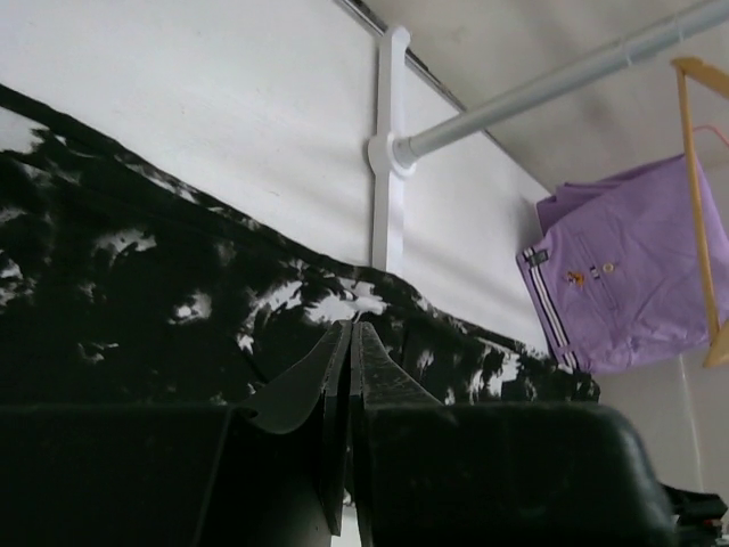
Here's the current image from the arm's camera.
1. Who's farther from the camera here, the surface at (510, 383) or the surface at (95, 349)?
surface at (510, 383)
2. For this image, is the surface at (91, 74) less than 50 cm away from the camera? Reply YES or NO.
YES
3. Please report the distance between the lens and the surface at (547, 418). In centimeters, please.
3.3
4. Which has more distance from the camera: the surface at (403, 345) or the surface at (297, 354)?
surface at (403, 345)
